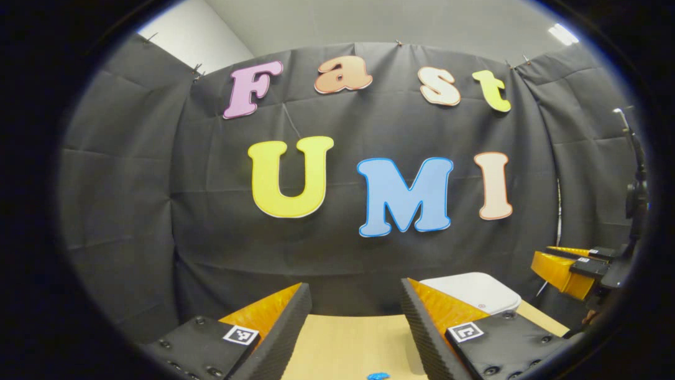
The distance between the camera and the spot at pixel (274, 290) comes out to 71.1 cm.
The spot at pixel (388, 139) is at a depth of 73.7 cm.
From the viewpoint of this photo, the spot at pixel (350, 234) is 70.9 cm away.
